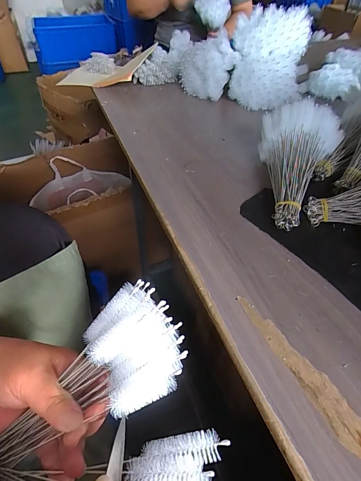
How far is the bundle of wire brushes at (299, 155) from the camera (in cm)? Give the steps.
Endpoints: (332, 110), (274, 224)
Actual size ≈ 18.2 cm
Apparent size = √((332 - 274)² + (224 - 110)²) = 128 px
Focal length ≈ 290 px
Depth = focal length · actual size / apparent size = 290 · 18.2 / 128 = 41.2 cm
